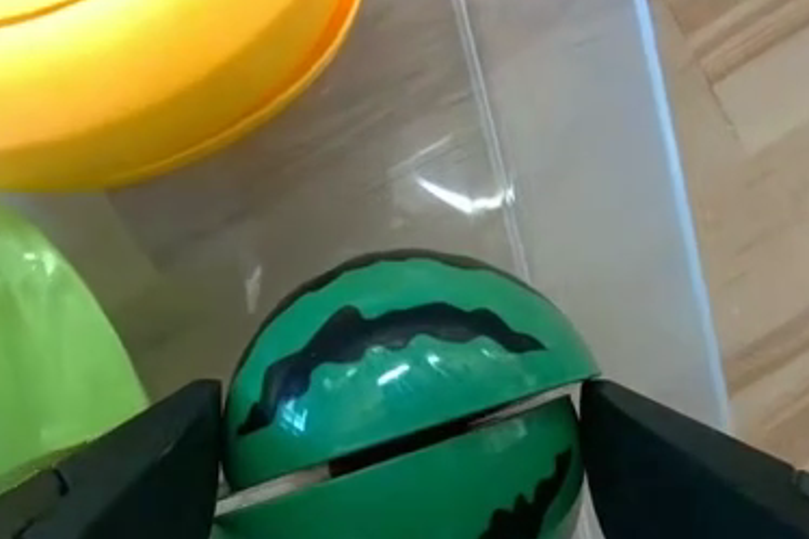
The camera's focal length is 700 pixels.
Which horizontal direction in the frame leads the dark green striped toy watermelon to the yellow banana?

left

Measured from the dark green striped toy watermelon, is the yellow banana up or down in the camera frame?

up

